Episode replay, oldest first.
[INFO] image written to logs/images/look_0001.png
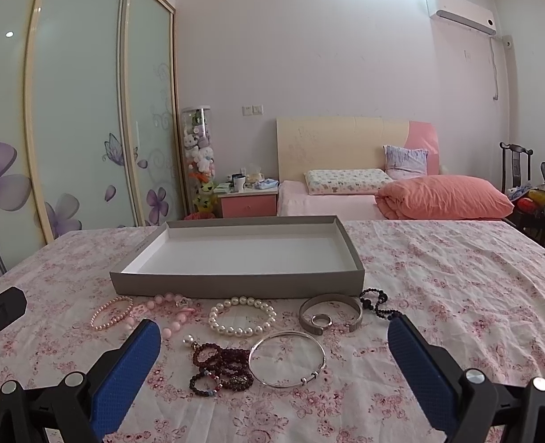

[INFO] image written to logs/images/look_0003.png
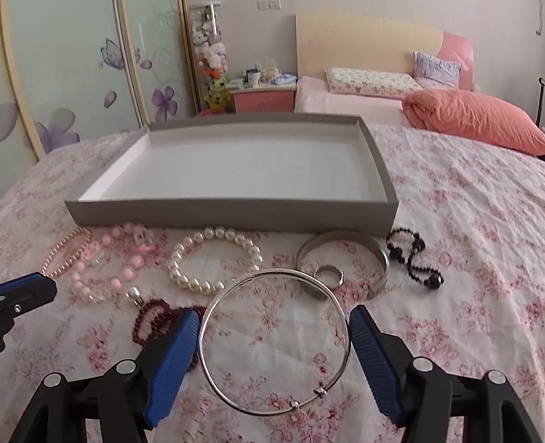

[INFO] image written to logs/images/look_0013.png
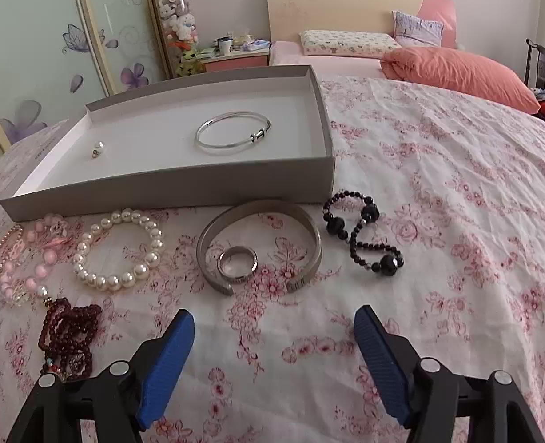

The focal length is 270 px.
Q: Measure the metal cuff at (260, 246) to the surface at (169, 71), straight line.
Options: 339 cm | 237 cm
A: 237 cm
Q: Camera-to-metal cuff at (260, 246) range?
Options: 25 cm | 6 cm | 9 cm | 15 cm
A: 15 cm
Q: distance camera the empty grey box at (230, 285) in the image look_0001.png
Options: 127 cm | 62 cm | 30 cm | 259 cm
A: 30 cm
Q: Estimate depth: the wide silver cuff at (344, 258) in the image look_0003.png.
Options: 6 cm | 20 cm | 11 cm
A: 20 cm
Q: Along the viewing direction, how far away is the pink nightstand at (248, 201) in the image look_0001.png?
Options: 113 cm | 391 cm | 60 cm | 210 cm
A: 210 cm
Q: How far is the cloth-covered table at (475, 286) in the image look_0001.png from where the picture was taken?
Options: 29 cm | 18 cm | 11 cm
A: 29 cm
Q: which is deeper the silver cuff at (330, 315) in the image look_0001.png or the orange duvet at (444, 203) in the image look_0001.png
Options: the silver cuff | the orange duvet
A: the orange duvet
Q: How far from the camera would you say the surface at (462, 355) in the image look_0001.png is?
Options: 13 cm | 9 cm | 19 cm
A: 19 cm
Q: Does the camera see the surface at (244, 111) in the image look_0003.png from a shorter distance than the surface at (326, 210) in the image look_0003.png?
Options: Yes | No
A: No
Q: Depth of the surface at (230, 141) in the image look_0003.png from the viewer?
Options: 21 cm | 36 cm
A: 36 cm
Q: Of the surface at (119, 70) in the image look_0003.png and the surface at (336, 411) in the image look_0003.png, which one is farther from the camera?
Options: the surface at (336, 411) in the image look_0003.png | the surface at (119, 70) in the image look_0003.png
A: the surface at (119, 70) in the image look_0003.png
